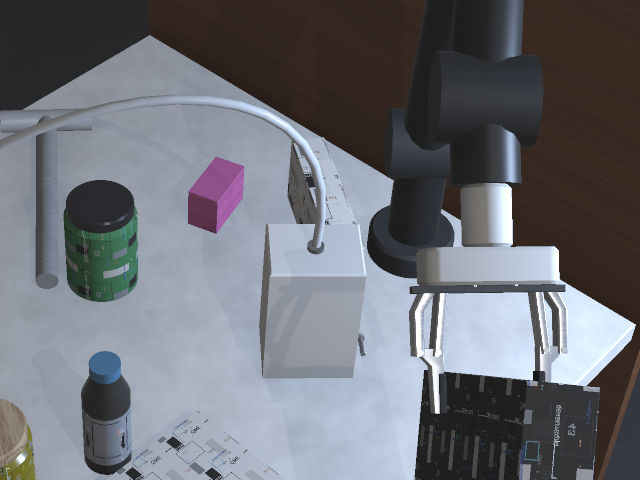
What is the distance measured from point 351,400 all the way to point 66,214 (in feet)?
1.186

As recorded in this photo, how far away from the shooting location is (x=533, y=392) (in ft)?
3.564

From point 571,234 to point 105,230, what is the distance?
0.524m

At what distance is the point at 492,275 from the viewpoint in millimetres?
1208

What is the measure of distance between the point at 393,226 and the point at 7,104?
56.51 inches

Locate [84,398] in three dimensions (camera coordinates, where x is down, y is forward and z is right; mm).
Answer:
(150, 1443, -223)

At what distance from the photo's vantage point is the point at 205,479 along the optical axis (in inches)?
58.29

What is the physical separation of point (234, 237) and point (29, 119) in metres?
0.307

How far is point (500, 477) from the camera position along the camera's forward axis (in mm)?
1119

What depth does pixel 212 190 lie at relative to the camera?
1745 mm

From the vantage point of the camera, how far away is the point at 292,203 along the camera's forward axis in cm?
179.7

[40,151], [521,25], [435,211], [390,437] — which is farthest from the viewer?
[40,151]

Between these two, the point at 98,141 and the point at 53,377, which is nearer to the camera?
the point at 53,377

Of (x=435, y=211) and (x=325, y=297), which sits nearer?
(x=325, y=297)

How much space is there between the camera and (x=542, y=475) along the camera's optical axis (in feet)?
3.557

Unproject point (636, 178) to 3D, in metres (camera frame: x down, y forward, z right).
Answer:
(-0.065, 1.614, 0.336)

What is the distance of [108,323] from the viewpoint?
165.1 cm
